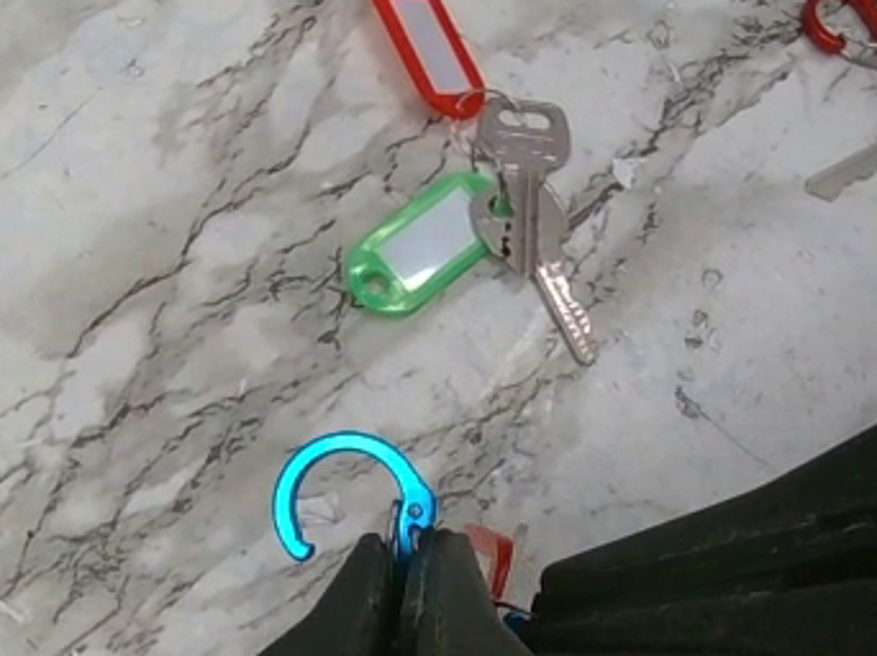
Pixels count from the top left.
1. If a visual-servo error is the silver key at (834, 180)'s pixel position minus the green tag at (429, 244)'s, does the x part of that error point left or right?
right
2. Rotate this image 180 degrees: would the red tag at (439, 65) then appear lower than the silver key at (834, 180)?
yes
3. Suppose the red tag at (439, 65) and the silver key at (834, 180) swapped spots. In the image, which side of the red tag at (439, 65) would the silver key at (834, 180) then be on: right or left?
left
4. Sweeping your gaze up the frame from its lower edge, which would you notice first, the green tag at (429, 244) or the red tag at (439, 65)?
the green tag
